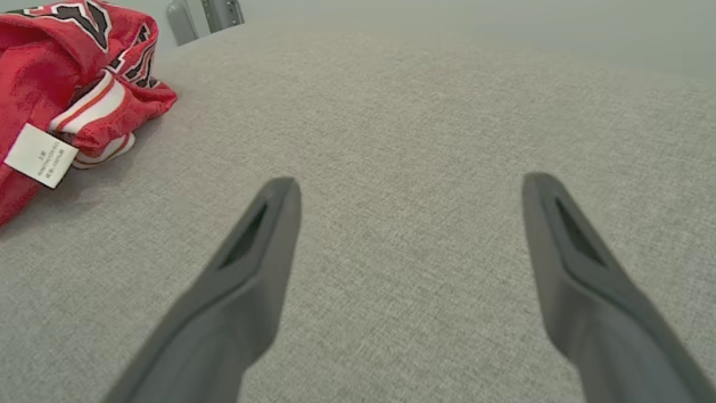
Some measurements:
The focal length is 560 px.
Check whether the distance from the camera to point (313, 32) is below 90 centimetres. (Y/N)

Y.

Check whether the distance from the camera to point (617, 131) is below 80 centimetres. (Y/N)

Y.

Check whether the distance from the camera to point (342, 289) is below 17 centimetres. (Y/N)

N.

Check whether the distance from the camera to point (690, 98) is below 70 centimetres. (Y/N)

Y.

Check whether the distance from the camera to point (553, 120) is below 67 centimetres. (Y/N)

Y.

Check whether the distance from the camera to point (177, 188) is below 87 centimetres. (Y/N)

Y.

